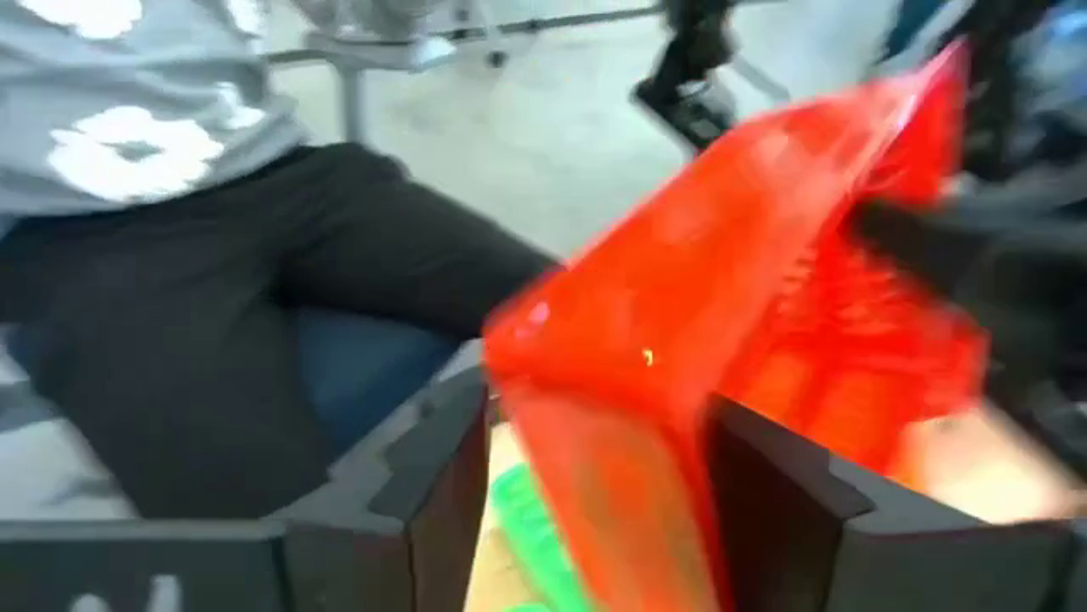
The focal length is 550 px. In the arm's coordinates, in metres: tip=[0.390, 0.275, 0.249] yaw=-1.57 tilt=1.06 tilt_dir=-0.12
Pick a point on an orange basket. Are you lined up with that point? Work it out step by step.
Orange basket: at (722, 298)
Spot straight below the gripper: (596, 403)
Error right in the image ~ 0.018 m
Error up in the image ~ 0.010 m
Image right, in the arm's axes = (cos(yaw), sin(yaw)) = (cos(-1.57), sin(-1.57)) = (0.001, -1.000)
Image up, in the arm's axes = (-sin(yaw), cos(yaw)) = (1.000, 0.001)
Move = error right * image right + error up * image up = 0.018 * (0.001, -1.000) + 0.010 * (1.000, 0.001) = (0.010, -0.018) m
Target = tip + move = (0.390, 0.275) + (0.010, -0.018) = (0.400, 0.257) m
Distance to move = sqrt(0.010**2 + (-0.018)**2) = 0.021 m
Lined up (within 0.02 m)? 0.021 >= 0.02, so no
